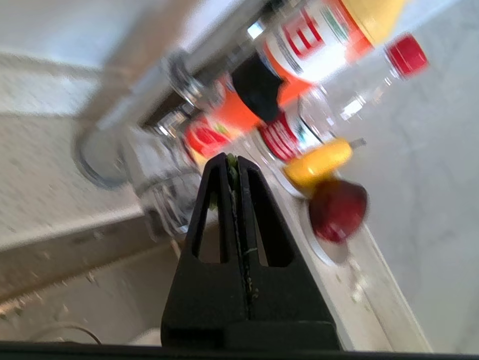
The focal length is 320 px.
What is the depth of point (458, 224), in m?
0.428
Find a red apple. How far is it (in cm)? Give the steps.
Pixel: (338, 203)
Endpoints: (328, 240), (345, 181)
Size in the image = sqrt((345 - 328)**2 + (240 - 181)**2) = 61 px
Real size ~ 8.5 cm
Distance = focal length * real size / size in the image = 320 * 8.5 / 61 = 44.6 cm
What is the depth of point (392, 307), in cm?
48.1
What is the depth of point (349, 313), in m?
0.444
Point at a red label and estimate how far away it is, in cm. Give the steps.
Pixel: (278, 136)
Endpoints: (268, 147), (293, 131)
Size in the image = sqrt((293 - 268)**2 + (147 - 131)**2) = 30 px
Real size ~ 3.1 cm
Distance = focal length * real size / size in the image = 320 * 3.1 / 30 = 33.1 cm
